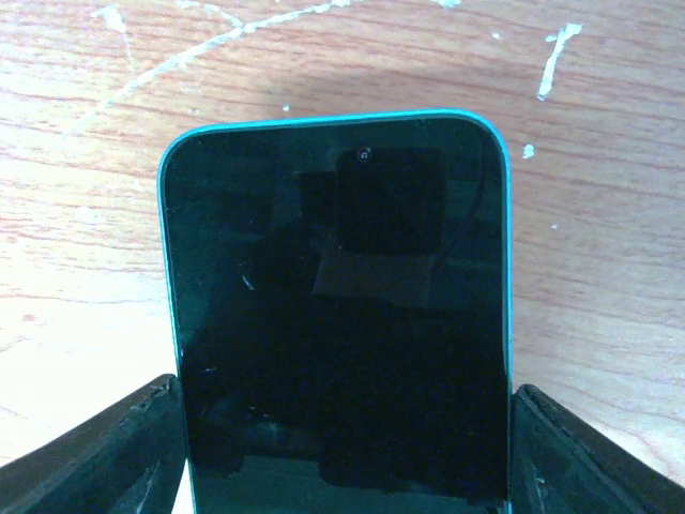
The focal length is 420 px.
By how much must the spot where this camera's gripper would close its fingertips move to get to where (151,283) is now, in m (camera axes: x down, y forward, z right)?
(-0.024, 0.029, -0.058)

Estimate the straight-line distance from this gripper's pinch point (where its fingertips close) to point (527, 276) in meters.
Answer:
0.061

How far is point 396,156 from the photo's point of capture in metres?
0.085

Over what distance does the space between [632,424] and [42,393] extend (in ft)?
0.587

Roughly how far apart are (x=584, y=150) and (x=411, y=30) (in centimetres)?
5.7

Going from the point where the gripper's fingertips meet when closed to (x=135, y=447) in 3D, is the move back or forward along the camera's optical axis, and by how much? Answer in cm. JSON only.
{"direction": "back", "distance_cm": 2.3}

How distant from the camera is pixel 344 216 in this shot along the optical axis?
0.087 meters

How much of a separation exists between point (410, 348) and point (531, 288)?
0.162ft

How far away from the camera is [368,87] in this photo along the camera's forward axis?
114 mm

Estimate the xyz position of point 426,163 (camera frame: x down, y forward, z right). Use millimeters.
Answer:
(-19, 85, 17)

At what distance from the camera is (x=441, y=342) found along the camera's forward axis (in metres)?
0.088

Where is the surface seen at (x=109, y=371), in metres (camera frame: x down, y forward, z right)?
(0.036, 0.128, -0.072)

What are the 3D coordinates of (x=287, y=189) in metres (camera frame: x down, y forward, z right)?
(-0.014, 0.087, -0.011)

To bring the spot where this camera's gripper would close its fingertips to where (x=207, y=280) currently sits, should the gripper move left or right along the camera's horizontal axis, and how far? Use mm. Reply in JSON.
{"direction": "left", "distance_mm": 30}

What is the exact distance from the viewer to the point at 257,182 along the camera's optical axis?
3.42 inches

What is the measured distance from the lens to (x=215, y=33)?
115 mm

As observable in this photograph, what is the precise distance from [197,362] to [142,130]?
7.0 centimetres

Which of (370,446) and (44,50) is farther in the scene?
(44,50)

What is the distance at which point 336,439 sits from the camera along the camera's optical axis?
9.2cm

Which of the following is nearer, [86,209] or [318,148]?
[318,148]

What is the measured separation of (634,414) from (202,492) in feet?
0.391

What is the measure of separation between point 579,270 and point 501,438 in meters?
0.055

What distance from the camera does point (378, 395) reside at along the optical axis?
0.090 meters

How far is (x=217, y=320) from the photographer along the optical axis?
0.091m

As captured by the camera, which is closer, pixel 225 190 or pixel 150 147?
pixel 225 190
